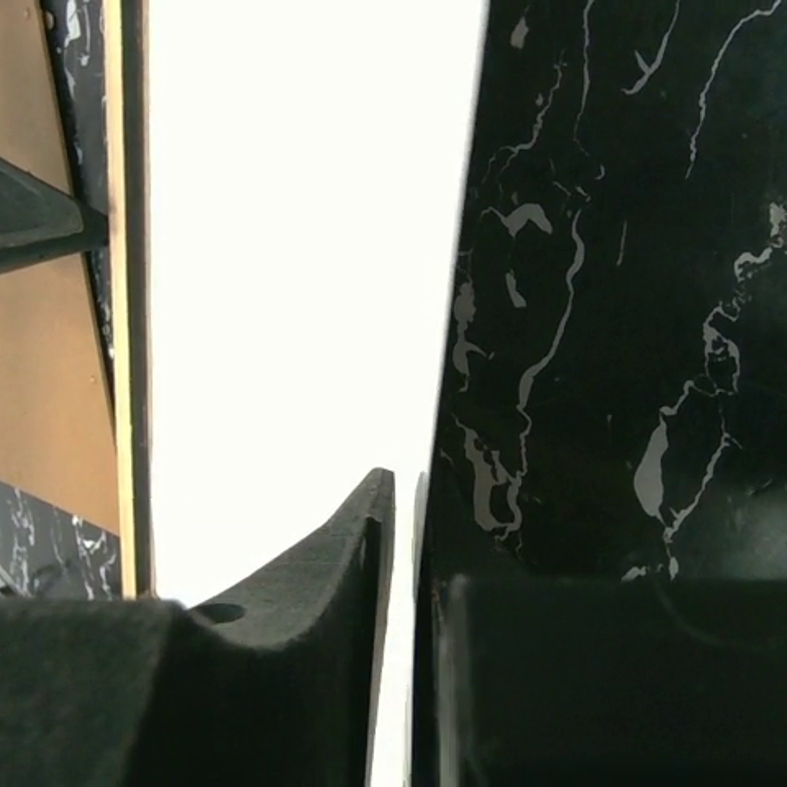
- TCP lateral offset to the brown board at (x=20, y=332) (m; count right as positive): -0.270
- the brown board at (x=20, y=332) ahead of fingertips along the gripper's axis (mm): 261
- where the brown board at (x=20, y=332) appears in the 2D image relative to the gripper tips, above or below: above
